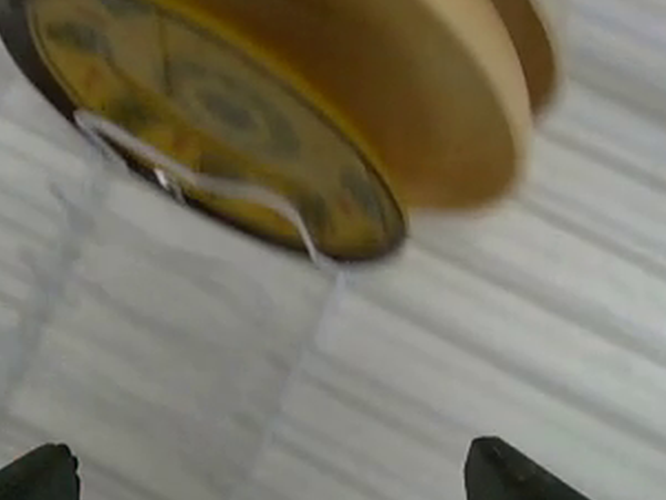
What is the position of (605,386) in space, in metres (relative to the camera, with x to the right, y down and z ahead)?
(0.106, 0.053, 0.342)

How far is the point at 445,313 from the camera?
35.2 centimetres

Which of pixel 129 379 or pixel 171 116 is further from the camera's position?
pixel 129 379

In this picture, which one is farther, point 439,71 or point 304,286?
point 304,286

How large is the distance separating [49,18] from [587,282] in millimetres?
217

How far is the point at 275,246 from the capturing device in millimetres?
358

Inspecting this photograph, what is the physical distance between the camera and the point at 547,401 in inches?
13.54

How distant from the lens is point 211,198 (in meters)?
0.352

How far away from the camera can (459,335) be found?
0.351 metres

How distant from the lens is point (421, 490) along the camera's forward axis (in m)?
0.347

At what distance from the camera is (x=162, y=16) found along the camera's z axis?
238 mm

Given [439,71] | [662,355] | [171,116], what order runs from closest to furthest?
[439,71] → [171,116] → [662,355]

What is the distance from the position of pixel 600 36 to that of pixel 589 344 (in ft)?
0.394

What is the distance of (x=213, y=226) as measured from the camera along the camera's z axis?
0.369 m

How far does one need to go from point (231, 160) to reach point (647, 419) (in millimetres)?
187

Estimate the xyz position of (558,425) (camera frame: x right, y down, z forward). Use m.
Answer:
(0.089, 0.069, 0.342)

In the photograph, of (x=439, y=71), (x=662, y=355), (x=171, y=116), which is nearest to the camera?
(x=439, y=71)

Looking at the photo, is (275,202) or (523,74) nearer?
(523,74)

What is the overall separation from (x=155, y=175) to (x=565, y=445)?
7.67 inches

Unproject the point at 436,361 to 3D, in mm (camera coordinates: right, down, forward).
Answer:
(42, 45, 351)

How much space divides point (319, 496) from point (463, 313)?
0.312ft

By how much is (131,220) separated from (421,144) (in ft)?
0.562

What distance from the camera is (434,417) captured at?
34.9 cm
